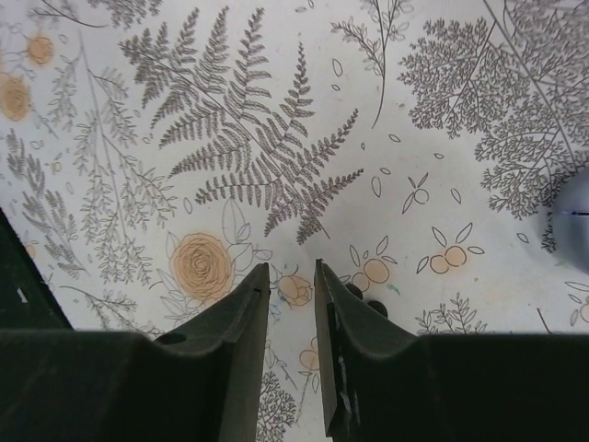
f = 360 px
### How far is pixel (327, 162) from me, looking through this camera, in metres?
About 0.179 metres

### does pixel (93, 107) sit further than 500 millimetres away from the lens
No

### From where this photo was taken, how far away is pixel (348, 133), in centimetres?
About 17.4 centimetres

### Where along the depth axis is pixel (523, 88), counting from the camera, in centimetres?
About 14.9 centimetres

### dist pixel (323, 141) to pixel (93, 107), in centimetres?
About 14.7 centimetres

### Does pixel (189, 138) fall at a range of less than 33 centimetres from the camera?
Yes

